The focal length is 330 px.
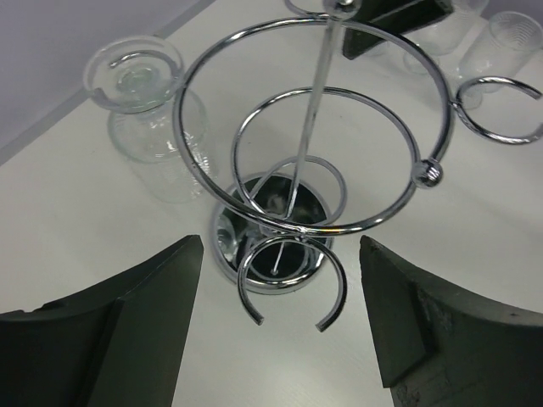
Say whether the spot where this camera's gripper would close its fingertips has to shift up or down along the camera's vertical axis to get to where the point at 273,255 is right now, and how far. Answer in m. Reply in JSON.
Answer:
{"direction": "down", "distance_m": 0.038}

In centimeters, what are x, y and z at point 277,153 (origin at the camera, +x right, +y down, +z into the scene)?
(0.2, -6.8, 43.9)

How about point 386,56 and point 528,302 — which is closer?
point 528,302

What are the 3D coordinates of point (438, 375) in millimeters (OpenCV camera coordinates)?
(36, 38, 72)

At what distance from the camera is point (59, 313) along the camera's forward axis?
0.07 metres

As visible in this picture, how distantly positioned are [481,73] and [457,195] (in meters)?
0.16

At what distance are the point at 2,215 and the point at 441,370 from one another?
0.48m

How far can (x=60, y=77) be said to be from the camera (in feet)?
1.46

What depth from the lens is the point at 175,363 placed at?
0.381ft

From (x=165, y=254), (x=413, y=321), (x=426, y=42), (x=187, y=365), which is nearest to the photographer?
(x=413, y=321)

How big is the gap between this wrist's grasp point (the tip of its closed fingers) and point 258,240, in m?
0.23

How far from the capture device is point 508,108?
48.7 centimetres

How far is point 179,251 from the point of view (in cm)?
12.2

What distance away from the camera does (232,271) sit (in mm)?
364

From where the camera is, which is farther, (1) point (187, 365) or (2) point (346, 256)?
(2) point (346, 256)

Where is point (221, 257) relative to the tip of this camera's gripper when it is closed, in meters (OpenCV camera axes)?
(-0.061, 0.040, 0.220)

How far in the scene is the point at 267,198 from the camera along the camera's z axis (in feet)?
1.31

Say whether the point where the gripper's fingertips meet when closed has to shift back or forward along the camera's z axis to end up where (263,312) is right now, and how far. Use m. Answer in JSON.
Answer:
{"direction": "forward", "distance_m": 0.215}

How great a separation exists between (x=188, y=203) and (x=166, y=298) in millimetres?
312

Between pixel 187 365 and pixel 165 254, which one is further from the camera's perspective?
pixel 187 365

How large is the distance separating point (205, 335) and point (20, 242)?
24.2 centimetres

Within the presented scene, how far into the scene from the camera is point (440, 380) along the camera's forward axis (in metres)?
0.07

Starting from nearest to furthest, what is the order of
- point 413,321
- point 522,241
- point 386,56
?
point 413,321
point 522,241
point 386,56

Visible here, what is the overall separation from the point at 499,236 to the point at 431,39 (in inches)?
11.05

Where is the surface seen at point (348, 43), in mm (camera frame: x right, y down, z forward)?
(53, -118, 242)

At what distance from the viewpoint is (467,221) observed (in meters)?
0.42

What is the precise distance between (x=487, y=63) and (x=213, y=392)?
493 mm
